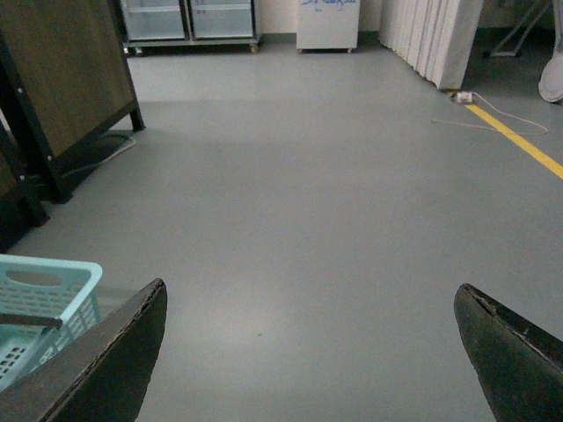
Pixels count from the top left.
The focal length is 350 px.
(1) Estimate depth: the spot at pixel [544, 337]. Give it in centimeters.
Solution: About 8 cm from the camera.
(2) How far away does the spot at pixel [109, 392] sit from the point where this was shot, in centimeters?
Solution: That's 7 cm.
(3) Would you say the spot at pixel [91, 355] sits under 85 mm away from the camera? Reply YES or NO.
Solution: YES
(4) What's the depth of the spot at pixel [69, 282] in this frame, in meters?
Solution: Estimated at 0.64 m.
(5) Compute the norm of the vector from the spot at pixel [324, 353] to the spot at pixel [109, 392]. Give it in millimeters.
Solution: About 656 mm, straight-line.
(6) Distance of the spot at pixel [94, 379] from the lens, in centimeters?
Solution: Somewhere near 7 cm.
